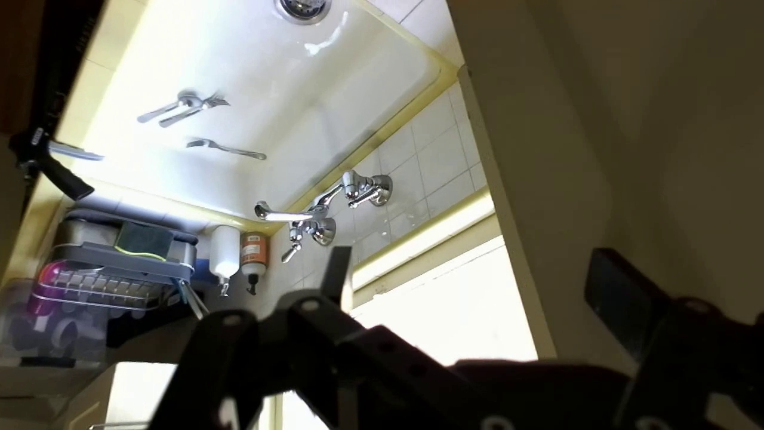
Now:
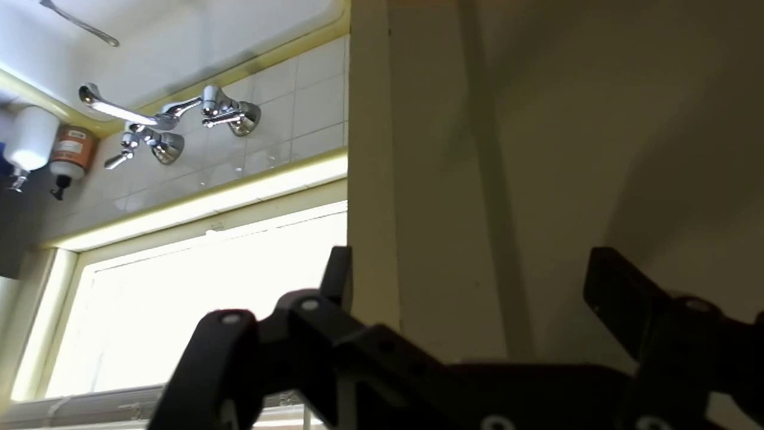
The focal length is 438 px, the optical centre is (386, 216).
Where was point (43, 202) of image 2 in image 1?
[243, 299]
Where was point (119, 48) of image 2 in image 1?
[267, 160]
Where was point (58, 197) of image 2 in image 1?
[252, 292]
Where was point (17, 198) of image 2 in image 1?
[226, 301]
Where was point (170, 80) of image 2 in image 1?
[311, 174]
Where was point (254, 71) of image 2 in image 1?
[376, 145]
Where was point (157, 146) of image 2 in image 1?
[316, 232]
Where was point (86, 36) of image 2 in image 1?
[242, 159]
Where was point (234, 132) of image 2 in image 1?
[374, 204]
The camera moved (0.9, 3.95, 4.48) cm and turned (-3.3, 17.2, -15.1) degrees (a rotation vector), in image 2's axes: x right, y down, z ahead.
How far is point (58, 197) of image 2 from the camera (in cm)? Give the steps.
Same point in image 1: (252, 292)
Lens distortion: small
Corrected for the turn = (252, 292) rotated by (3.3, -17.2, 15.1) degrees = (76, 214)
Disparity in x = 76 - 58 = 18 px
Pixels from centre = 76 - 386 = -310 px
Depth = (focal length * move right - pixels from centre * move ahead) / disparity = (438 * 0.9 - (-310) * 4.48) / 18 = (394.2 - (-1388.8)) / 18 = 1783 / 18 = 99.1 cm
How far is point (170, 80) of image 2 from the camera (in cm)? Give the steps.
Same point in image 1: (311, 174)
Lens distortion: small
Corrected for the turn = (311, 174) rotated by (3.3, -17.2, 15.1) degrees = (183, 104)
Disparity in y = 104 - 80 = 24 px
Pixels from centre = 104 - 216 = -112 px
Depth = (focal length * move down - pixels from centre * move ahead) / disparity = (438 * 3.95 - (-112) * 4.48) / 24 = (1730.1 - (-501.76)) / 24 = 2231.86 / 24 = 93.0 cm
